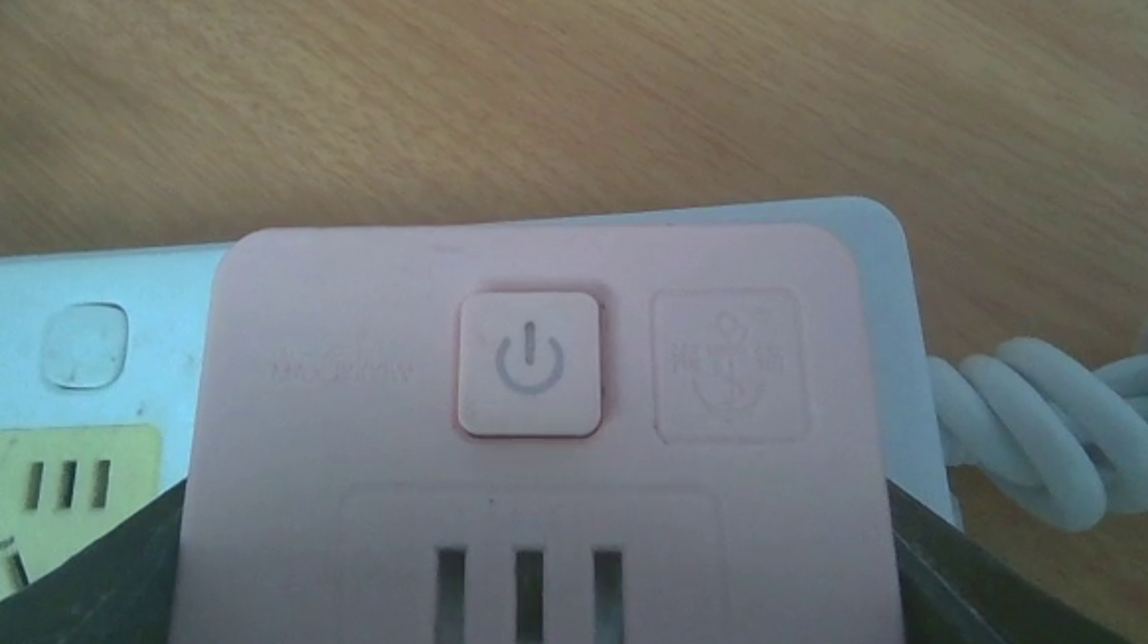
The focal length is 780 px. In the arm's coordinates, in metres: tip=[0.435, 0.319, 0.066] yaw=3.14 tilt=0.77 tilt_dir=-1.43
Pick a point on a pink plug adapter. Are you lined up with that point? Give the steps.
Pink plug adapter: pixel (500, 457)
Going straight down, the gripper lands at: (542, 485)
Gap right in the picture ~ 0.001 m
Gap up in the picture ~ 0.003 m
Picture right, in the arm's axes = (cos(yaw), sin(yaw)) = (cos(3.14), sin(3.14)) = (-1.000, 0.002)
Picture up, in the arm's axes = (-sin(yaw), cos(yaw)) = (-0.002, -1.000)
Move = gap right * picture right + gap up * picture up = 0.001 * (-1.000, 0.002) + 0.003 * (-0.002, -1.000) = (-0.001, -0.003) m
New position = tip + move = (0.435, 0.319) + (-0.001, -0.003) = (0.434, 0.316) m
Distance to move = sqrt((-0.001)**2 + (-0.003)**2) = 0.003 m
Lined up (within 0.02 m)? 0.003 < 0.02, so yes
